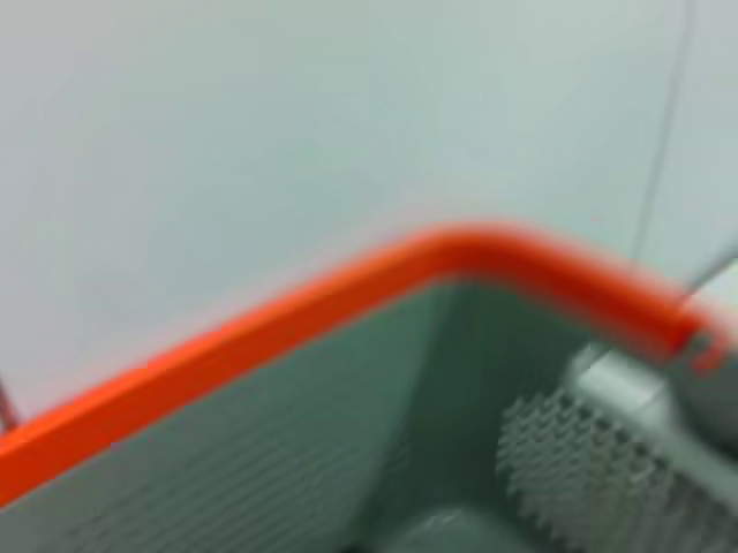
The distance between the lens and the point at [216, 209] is 26 cm.
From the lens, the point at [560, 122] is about 37 cm away.
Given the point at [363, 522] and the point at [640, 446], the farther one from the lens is the point at [363, 522].
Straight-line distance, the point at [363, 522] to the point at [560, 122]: 24 cm.
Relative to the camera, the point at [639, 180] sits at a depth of 45 cm.
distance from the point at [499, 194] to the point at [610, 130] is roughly 9 cm
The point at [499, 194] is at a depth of 36 cm.
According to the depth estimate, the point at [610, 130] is 40 cm from the camera.
